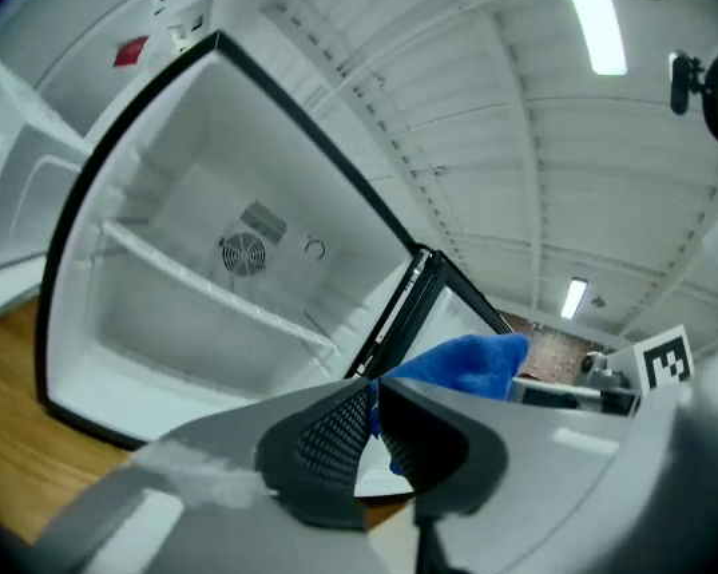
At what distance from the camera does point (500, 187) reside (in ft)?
5.72

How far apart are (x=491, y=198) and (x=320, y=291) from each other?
245.3cm

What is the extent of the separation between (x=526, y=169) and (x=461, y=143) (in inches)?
26.51

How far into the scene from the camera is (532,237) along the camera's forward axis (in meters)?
1.89

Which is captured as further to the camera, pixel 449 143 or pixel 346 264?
pixel 449 143

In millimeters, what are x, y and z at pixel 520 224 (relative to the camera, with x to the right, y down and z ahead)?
(1965, -750, 1964)

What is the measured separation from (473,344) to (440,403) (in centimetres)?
5.9

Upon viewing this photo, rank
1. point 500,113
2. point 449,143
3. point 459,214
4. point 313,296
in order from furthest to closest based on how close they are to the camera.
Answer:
point 459,214 → point 449,143 → point 500,113 → point 313,296

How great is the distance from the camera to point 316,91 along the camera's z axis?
6.013ft

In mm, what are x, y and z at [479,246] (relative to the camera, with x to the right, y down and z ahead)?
(1921, -630, 2874)

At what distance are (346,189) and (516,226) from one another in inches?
108.39

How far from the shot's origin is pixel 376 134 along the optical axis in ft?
6.57

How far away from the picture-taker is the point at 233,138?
245 millimetres

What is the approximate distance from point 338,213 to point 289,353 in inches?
12.33

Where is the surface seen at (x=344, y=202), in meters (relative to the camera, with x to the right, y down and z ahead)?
(-0.022, -0.119, 0.271)

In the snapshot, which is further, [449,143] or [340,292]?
[449,143]

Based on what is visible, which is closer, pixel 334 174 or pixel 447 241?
pixel 334 174

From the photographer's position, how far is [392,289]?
1.078ft

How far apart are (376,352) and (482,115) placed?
2047mm

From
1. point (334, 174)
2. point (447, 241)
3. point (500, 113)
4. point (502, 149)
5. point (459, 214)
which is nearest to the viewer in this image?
point (334, 174)

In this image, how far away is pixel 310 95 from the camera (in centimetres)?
193.4

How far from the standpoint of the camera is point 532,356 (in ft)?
9.08

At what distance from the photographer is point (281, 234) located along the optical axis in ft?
1.32
